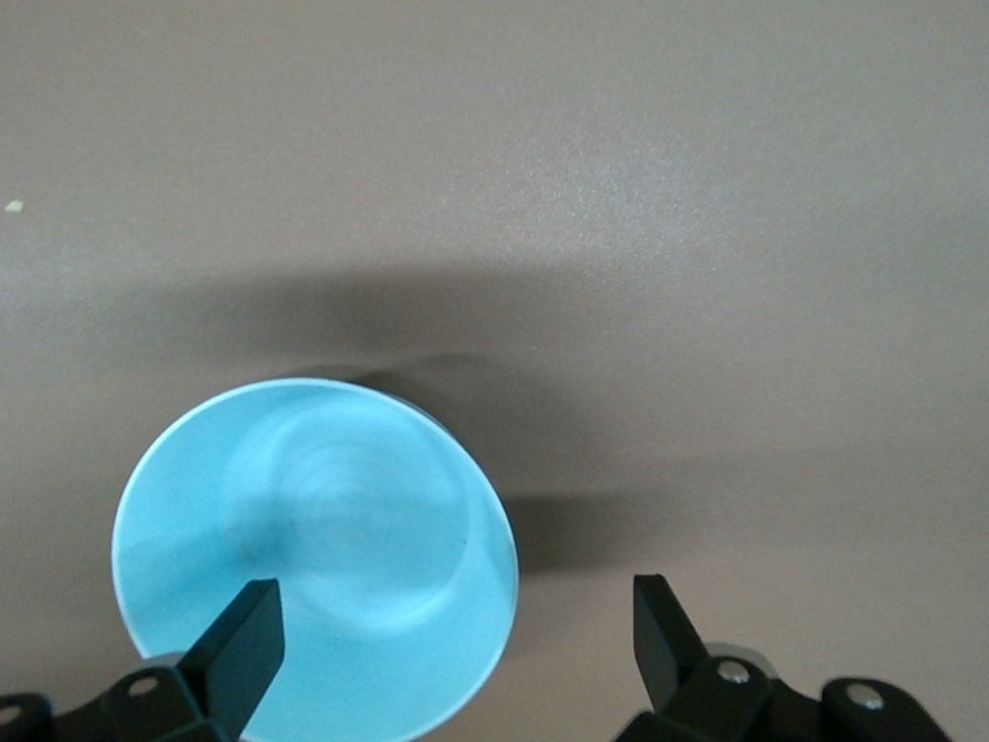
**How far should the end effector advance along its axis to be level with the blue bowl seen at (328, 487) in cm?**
About 6.1cm

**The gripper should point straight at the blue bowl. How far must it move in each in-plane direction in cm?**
Left: 5.2cm, then up: 1.0cm

